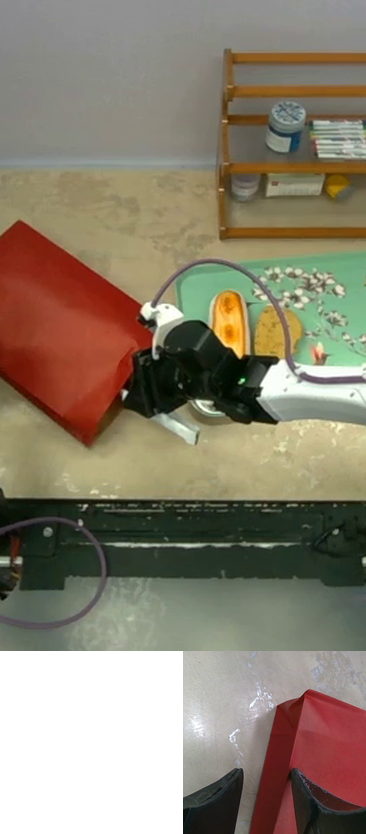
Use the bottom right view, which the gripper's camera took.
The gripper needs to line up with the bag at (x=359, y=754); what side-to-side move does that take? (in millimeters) Right by 104 millimeters.
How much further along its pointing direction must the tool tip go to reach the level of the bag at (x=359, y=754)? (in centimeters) 3.5 centimeters.
